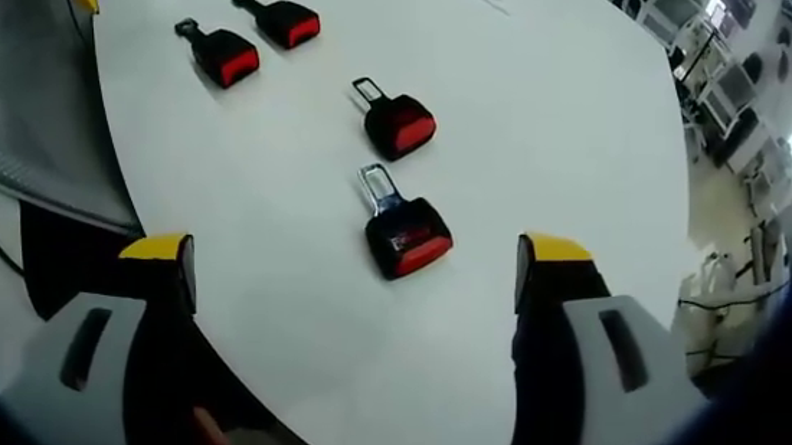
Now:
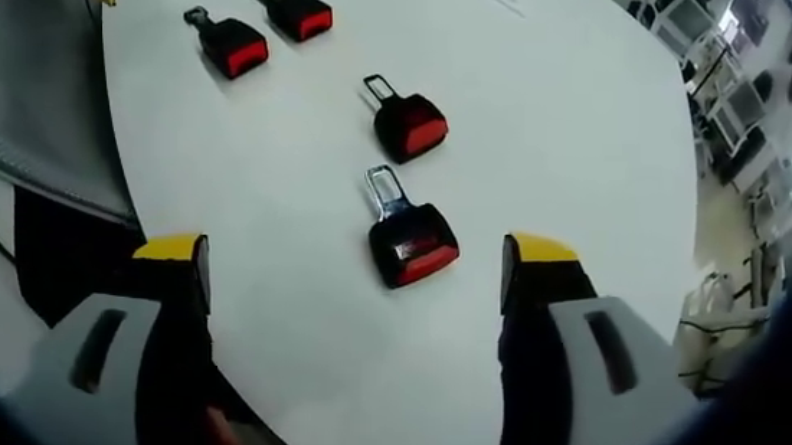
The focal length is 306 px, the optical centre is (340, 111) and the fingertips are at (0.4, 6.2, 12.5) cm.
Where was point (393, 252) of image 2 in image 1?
[389, 244]
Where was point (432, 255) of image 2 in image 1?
[427, 246]
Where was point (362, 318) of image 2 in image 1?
[362, 309]
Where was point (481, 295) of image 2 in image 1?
[477, 285]
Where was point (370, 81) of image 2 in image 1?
[359, 84]
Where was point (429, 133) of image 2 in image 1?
[418, 131]
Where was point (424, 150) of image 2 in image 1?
[413, 147]
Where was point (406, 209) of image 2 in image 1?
[399, 204]
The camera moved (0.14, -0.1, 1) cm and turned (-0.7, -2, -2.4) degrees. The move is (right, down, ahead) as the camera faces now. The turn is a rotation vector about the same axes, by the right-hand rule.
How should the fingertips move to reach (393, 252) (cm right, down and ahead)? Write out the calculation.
Same point in image 1: (389, 244)
Lens distortion: small
Corrected for the turn = (389, 244) rotated by (0.7, 2, 2.4) degrees = (394, 243)
Shift in y = 243 − 252 = -9 px, too small to triangulate
Depth by eye ≈ 17.7 cm
Right of the camera ≈ 3.4 cm
Down from the camera ≈ 8.9 cm
From the fingertips = (right, down, depth) − fingertips = (3.4, 8.9, 17.7) − (0.4, 6.2, 12.5) = (3.0, 2.7, 5.2) cm
Is that point where the fingertips would close? no
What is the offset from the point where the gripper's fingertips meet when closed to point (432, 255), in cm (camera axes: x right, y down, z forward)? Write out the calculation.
Same point in image 1: (427, 246)
Lens distortion: too large to triangulate
Depth by eye ≈ 17.7 cm
Right of the camera ≈ 6.0 cm
Down from the camera ≈ 9.4 cm
From the fingertips = (right, down, depth) − fingertips = (6.0, 9.4, 17.7) − (0.4, 6.2, 12.5) = (5.6, 3.2, 5.2) cm
Is that point where the fingertips would close? no
